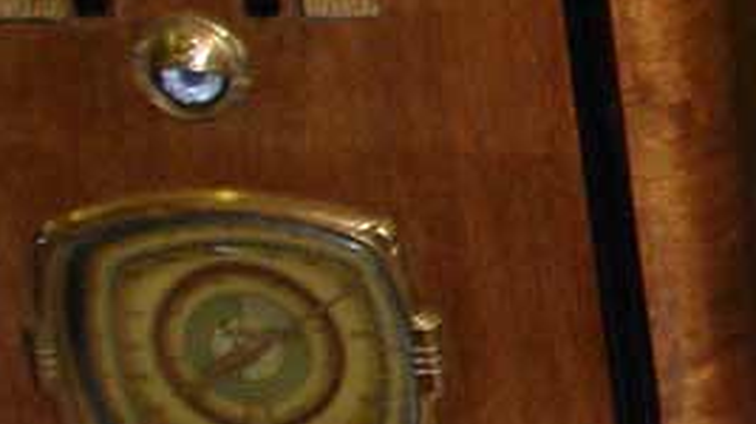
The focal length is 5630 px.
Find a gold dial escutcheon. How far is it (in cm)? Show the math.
Location: (236, 349)
Endpoints: (38, 295), (434, 402)
Apparent size = √((434 − 38)² + (402 − 295)²) = 410 px
Physical size ≈ 15.3 cm
Distance = focal length × physical size / apparent size = 5630 × 15.3 / 410 = 210.1 cm
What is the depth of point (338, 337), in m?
2.081
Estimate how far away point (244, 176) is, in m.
2.062
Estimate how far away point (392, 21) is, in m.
2.016
